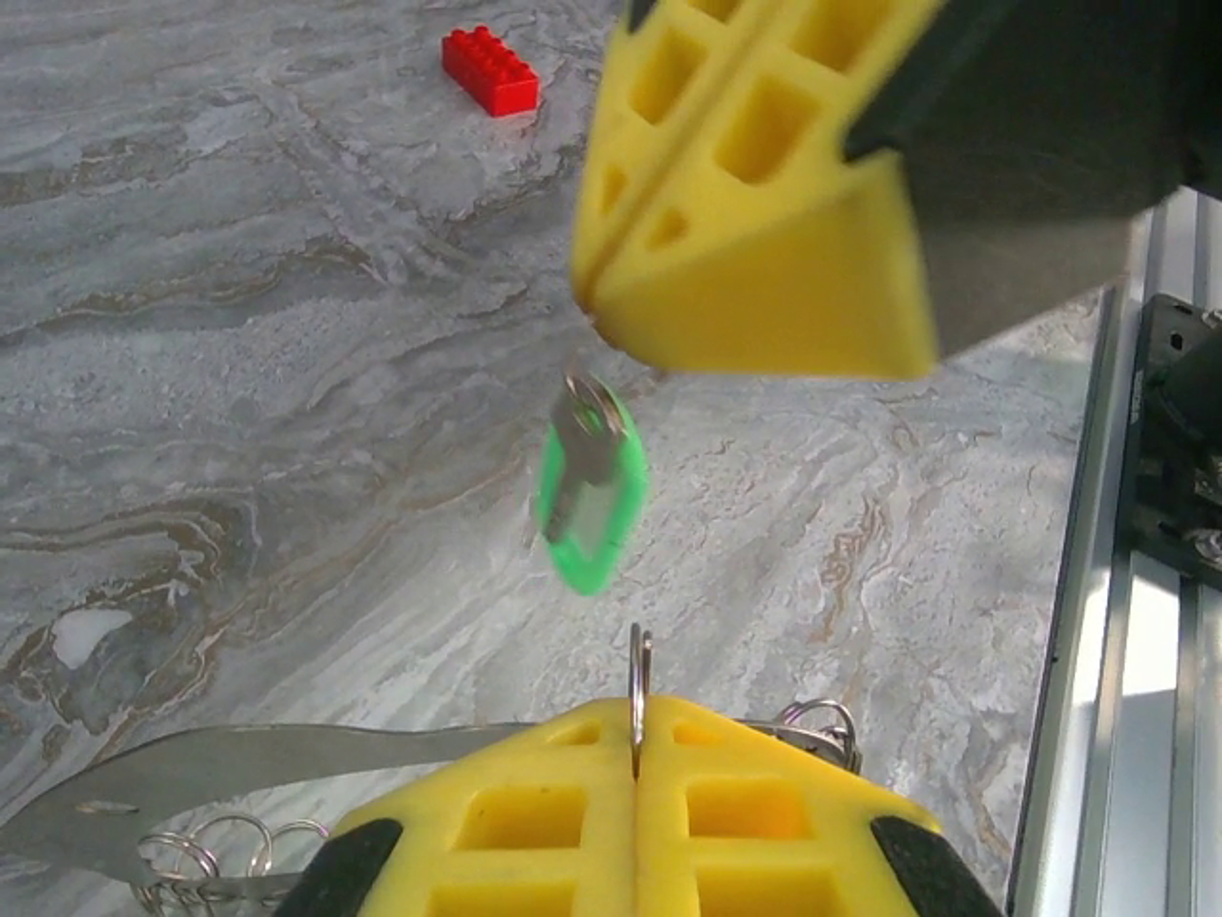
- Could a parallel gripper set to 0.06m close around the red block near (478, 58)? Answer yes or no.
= yes
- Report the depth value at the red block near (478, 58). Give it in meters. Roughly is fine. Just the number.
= 0.45
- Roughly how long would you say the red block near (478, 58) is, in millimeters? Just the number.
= 68
